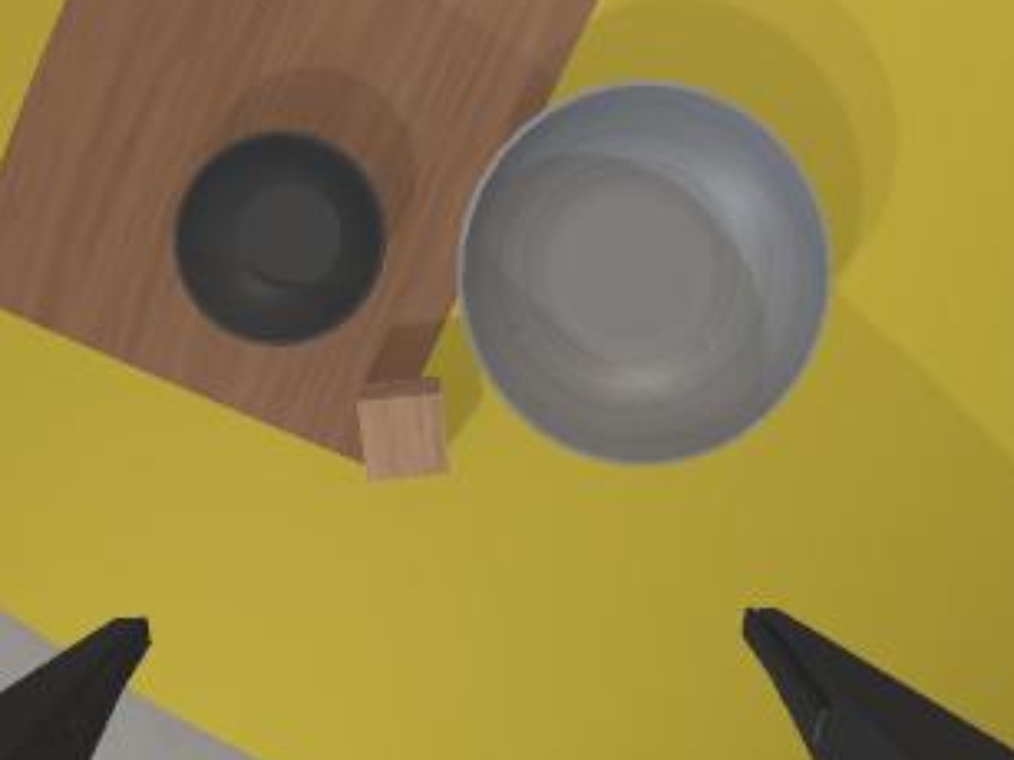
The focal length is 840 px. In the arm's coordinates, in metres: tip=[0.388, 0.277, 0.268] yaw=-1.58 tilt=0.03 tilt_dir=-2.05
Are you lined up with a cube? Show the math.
Cube: pixel (404, 427)
Going straight down, the gripper lands at: (427, 329)
Gap right in the image ≈ -0.013 m
Gap up in the image ≈ -0.044 m
Image right, in the arm's axes = (cos(yaw), sin(yaw)) = (cos(-1.58), sin(-1.58)) = (-0.009, -1.000)
Image up, in the arm's axes = (-sin(yaw), cos(yaw)) = (1.000, -0.009)
Move = gap right × image right + gap up × image up = -0.013 × (-0.009, -1.000) + (-0.044) × (1.000, -0.009) = (-0.044, 0.013) m
New position = tip + move = (0.388, 0.277) + (-0.044, 0.013) = (0.344, 0.290) m
Distance to move = √((-0.044)² + 0.013²) = 0.046 m
Lined up (within 0.02 m)? 0.046 ≥ 0.02, so no
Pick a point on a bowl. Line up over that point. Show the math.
Bowl: pixel (279, 239)
Going straight down, the gripper lands at: (427, 329)
Gap right in the image ≈ -0.080 m
Gap up in the image ≈ 0.052 m
Image right, in the arm's axes = (cos(yaw), sin(yaw)) = (cos(-1.58), sin(-1.58)) = (-0.009, -1.000)
Image up, in the arm's axes = (-sin(yaw), cos(yaw)) = (1.000, -0.009)
Move = gap right × image right + gap up × image up = -0.080 × (-0.009, -1.000) + 0.052 × (1.000, -0.009) = (0.053, 0.080) m
New position = tip + move = (0.388, 0.277) + (0.053, 0.080) = (0.441, 0.357) m
Distance to move = √(0.053² + 0.080²) = 0.096 m
Lined up already (within 0.02 m)? 0.096 ≥ 0.02, so no
